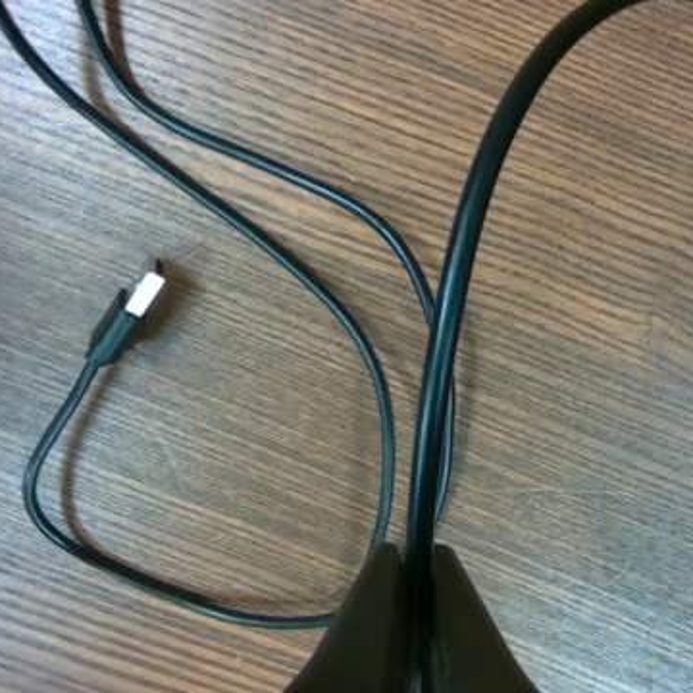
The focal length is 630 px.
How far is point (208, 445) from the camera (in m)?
0.18
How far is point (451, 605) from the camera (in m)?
0.07
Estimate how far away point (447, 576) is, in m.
0.08
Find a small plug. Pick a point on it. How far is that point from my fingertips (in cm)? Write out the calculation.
Where the fingertips would meet: at (414, 574), depth ≈ 9.5 cm
Small plug: at (116, 330), depth ≈ 16.1 cm
Ahead = object depth - fingertip depth = 16.1 - 9.5 = 6.6 cm
Right of the fingertips ≈ -7.7 cm
Down from the fingertips ≈ -3.9 cm
Distance = sqrt(ahead^2 + right^2 + down^2) = sqrt(6.6^2 + (-7.7)^2 + (-3.9)^2) = 10.9 cm
